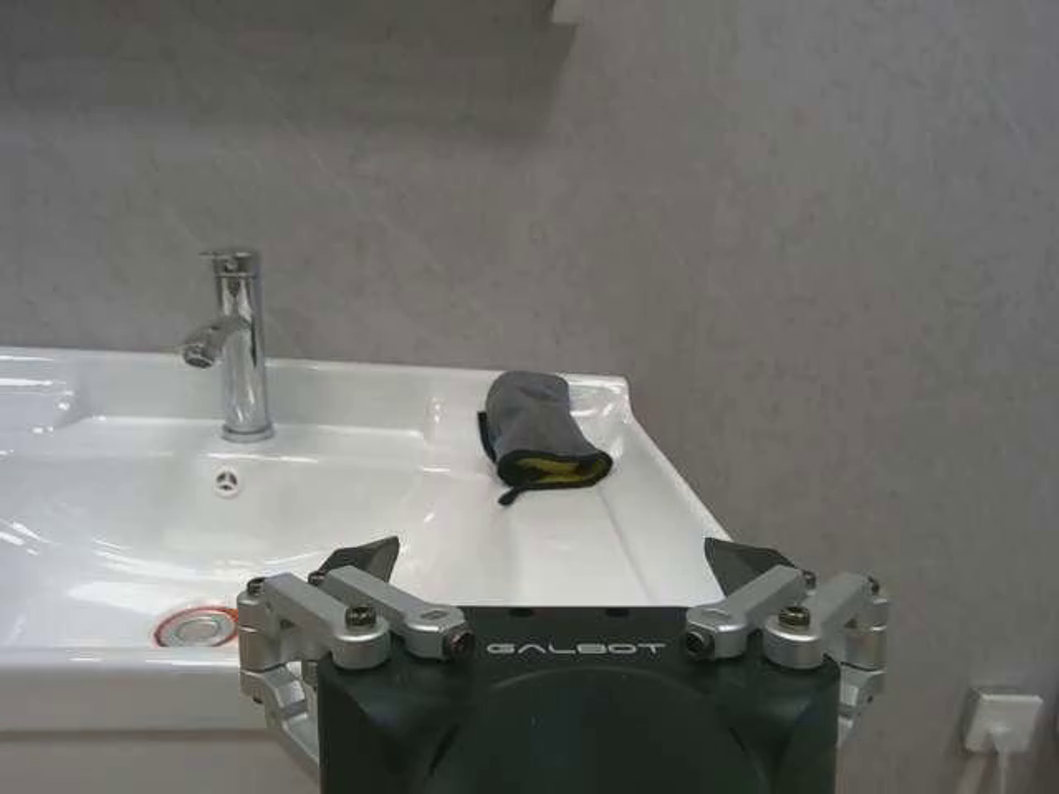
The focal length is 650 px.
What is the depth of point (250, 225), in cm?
66.0
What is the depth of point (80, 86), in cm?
61.6
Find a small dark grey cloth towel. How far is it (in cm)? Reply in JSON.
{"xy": [541, 434], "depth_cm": 59.2}
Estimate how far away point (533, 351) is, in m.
0.722
